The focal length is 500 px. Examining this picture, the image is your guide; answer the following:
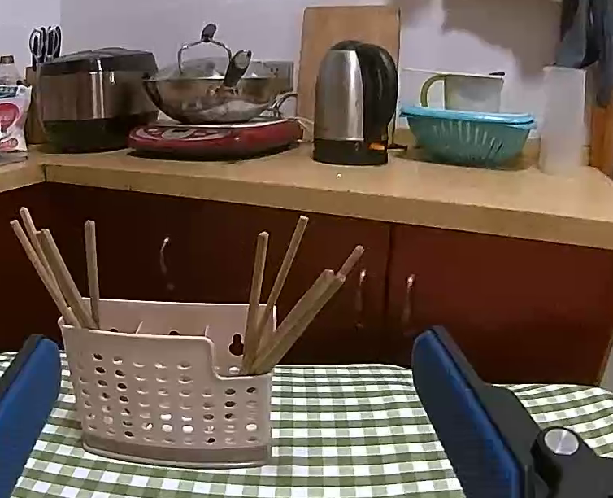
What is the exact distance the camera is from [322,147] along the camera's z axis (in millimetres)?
962

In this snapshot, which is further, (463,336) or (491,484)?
(463,336)

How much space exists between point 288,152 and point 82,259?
505 millimetres

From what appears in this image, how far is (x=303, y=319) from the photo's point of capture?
0.367m

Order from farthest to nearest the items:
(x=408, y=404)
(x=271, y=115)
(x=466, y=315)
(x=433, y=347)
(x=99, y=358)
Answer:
(x=271, y=115)
(x=466, y=315)
(x=408, y=404)
(x=99, y=358)
(x=433, y=347)

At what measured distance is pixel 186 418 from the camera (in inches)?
16.65

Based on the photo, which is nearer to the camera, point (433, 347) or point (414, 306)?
point (433, 347)

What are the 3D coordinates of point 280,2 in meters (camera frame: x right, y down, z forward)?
(-0.056, -0.676, 1.254)

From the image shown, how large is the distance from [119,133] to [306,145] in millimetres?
452

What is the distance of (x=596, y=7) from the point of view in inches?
34.96

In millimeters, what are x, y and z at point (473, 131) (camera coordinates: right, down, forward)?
(330, -220, 914)

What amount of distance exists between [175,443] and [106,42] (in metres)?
1.484

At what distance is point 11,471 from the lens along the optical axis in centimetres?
8.2

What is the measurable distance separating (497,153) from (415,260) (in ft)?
1.209

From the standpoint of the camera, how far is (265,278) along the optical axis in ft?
2.729

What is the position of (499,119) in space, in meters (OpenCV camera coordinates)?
(0.373, -0.236, 0.875)

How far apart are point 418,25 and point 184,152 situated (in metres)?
0.678

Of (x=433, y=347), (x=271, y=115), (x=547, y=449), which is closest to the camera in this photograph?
(x=547, y=449)

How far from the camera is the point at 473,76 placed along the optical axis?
37.06 inches

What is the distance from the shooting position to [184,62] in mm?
936

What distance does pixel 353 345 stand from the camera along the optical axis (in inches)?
32.07

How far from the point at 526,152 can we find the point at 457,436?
43.85 inches

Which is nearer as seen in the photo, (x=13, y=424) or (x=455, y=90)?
(x=13, y=424)
